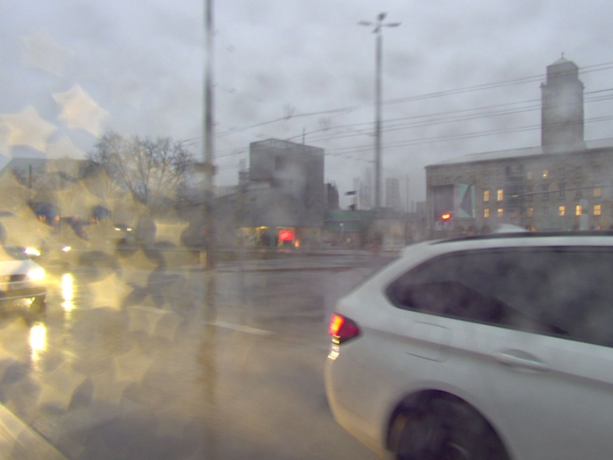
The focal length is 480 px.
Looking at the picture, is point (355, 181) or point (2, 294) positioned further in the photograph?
point (355, 181)

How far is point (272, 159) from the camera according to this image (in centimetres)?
6111

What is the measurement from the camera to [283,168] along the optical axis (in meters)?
62.3

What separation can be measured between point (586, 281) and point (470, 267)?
1.83ft

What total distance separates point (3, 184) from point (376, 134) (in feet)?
92.1

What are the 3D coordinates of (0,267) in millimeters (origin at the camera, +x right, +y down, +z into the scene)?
(-6956, 842, 11637)

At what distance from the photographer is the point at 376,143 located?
96.6ft

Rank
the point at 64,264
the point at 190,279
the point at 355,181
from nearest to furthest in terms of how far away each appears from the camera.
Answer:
the point at 190,279 → the point at 64,264 → the point at 355,181

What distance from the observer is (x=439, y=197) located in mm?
61621

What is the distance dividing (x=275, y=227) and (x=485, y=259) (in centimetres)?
5888

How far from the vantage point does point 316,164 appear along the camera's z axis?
66.6m

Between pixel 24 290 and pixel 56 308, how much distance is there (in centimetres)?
179

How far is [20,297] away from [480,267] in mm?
12098

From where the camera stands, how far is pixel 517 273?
2.34m

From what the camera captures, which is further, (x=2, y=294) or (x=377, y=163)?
(x=377, y=163)

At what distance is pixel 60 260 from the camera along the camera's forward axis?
2264 centimetres

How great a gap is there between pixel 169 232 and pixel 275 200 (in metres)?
25.4

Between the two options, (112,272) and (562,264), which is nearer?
(562,264)

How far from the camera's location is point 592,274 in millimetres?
2097

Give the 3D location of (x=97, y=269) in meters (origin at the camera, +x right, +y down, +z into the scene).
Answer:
(-9.63, 1.76, 23.25)

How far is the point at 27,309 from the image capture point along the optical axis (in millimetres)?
11527

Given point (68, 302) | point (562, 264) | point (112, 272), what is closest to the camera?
point (562, 264)

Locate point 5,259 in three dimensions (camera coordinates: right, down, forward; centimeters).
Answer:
(-679, 64, 1153)
